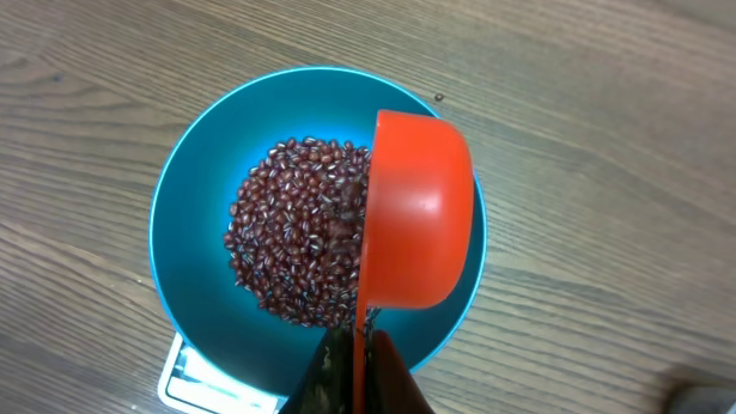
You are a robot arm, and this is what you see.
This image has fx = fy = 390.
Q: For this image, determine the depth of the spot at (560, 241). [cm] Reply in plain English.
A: The range from the camera to the spot at (560, 241) is 30.1 centimetres.
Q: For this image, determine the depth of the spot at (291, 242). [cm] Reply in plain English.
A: The range from the camera to the spot at (291, 242) is 24.1 centimetres.
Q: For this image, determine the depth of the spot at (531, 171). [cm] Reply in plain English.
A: The range from the camera to the spot at (531, 171) is 30.8 centimetres.
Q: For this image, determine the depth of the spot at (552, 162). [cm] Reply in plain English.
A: The range from the camera to the spot at (552, 162) is 31.0 centimetres.
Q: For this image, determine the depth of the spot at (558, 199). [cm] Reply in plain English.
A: The range from the camera to the spot at (558, 199) is 30.6 centimetres.
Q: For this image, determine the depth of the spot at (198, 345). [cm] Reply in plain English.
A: The range from the camera to the spot at (198, 345) is 18.2 centimetres.
